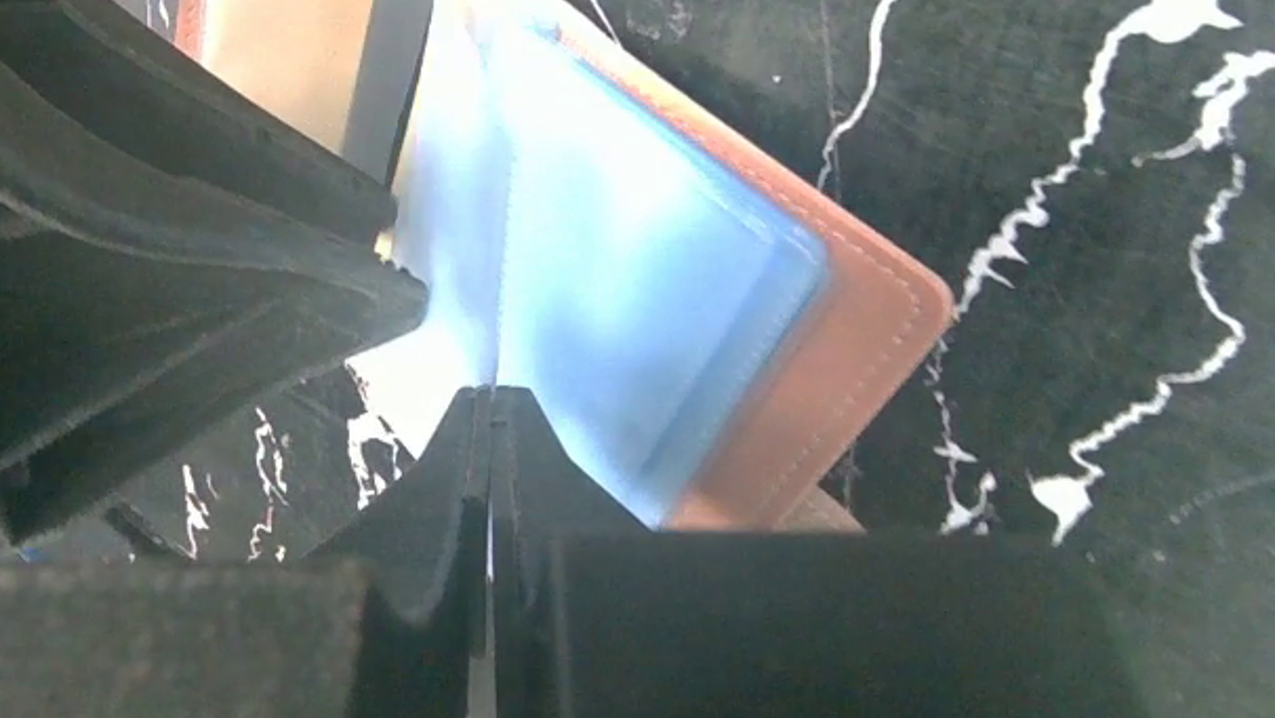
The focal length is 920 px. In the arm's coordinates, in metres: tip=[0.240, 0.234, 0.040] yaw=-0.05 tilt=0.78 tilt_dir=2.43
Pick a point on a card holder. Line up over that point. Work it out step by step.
Card holder: at (657, 283)
Where the gripper would land: (575, 348)
Offset right in the picture ≈ 0.014 m
Offset up in the picture ≈ 0.017 m
Picture right, in the arm's axes = (cos(yaw), sin(yaw)) = (cos(-0.05), sin(-0.05)) = (0.999, -0.050)
Picture up, in the arm's axes = (-sin(yaw), cos(yaw)) = (0.050, 0.999)
Move = offset right * picture right + offset up * picture up = 0.014 * (0.999, -0.050) + 0.017 * (0.050, 0.999) = (0.015, 0.016) m
New position = tip + move = (0.240, 0.234) + (0.015, 0.016) = (0.255, 0.250) m
Distance to move = sqrt(0.015^2 + 0.016^2) = 0.022 m
Lined up before moving (within 0.02 m)? 0.022 >= 0.02, so no
